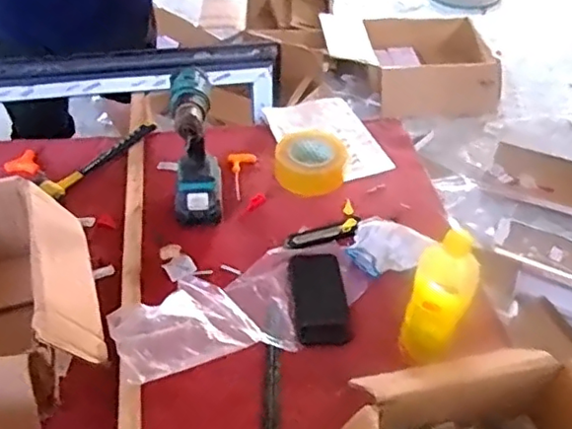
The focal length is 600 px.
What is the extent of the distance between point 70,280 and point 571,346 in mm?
1402

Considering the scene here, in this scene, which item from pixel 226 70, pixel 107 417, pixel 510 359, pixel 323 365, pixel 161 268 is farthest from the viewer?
pixel 226 70

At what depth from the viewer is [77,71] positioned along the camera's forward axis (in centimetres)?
129.2

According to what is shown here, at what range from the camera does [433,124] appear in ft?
8.731

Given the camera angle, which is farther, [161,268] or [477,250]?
[477,250]

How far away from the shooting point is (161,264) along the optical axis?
0.953 meters

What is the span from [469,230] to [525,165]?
0.594m

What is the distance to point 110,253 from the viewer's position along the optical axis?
0.981 meters

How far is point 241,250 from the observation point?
3.344 feet

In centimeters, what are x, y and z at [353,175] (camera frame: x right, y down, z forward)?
(12.5, -7.3, 112.0)

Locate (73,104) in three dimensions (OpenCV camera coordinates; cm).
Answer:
(-89.7, -46.6, 254.4)

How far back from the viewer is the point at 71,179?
3.542 ft

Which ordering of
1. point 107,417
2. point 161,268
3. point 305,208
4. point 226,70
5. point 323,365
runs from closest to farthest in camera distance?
1. point 107,417
2. point 323,365
3. point 161,268
4. point 305,208
5. point 226,70

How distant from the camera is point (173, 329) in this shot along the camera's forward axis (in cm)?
81.3

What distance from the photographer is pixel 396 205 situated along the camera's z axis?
1085 millimetres

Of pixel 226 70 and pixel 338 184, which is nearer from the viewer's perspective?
pixel 338 184

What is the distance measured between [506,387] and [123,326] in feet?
1.552

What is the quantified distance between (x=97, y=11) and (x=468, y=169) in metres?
1.618

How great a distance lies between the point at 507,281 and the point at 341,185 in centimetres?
108.5

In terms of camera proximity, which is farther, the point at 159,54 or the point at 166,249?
the point at 159,54

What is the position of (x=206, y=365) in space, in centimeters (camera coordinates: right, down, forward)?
(-10.6, 20.1, 80.3)

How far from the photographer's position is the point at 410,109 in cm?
265.4

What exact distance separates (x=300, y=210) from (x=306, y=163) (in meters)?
0.090
